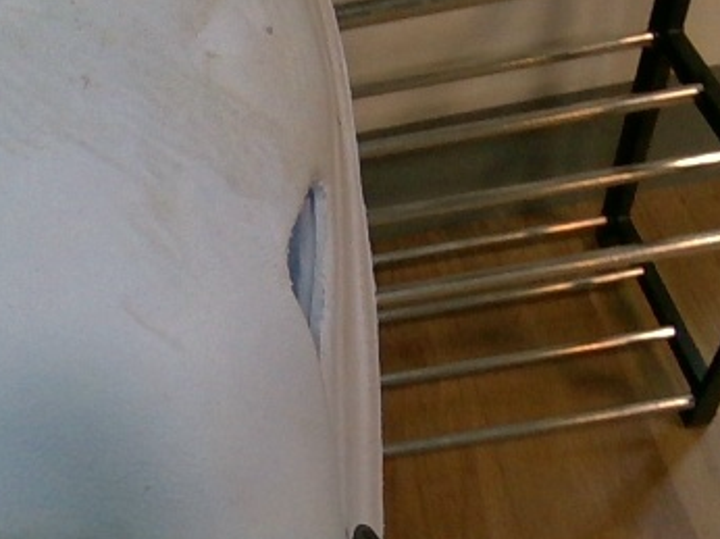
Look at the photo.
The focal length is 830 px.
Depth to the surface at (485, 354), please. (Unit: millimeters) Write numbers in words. six hundred thirty-eight millimetres
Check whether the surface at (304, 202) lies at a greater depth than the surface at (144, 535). yes
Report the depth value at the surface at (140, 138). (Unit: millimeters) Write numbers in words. eighty-eight millimetres
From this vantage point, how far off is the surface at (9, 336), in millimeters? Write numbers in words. seventy-two millimetres
